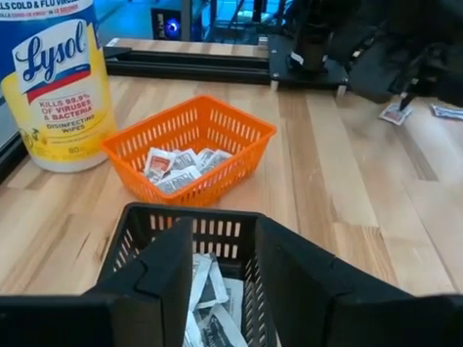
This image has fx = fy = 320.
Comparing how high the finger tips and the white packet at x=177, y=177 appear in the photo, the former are lower.
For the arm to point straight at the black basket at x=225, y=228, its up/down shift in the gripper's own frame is 7.1 cm down.
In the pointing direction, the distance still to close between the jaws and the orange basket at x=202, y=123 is 31.2 cm.
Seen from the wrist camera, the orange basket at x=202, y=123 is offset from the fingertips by 0.4 cm left.
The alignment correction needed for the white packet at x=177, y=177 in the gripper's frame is 3.3 cm left and 6.0 cm down.
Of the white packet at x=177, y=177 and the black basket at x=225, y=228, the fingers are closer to the black basket.
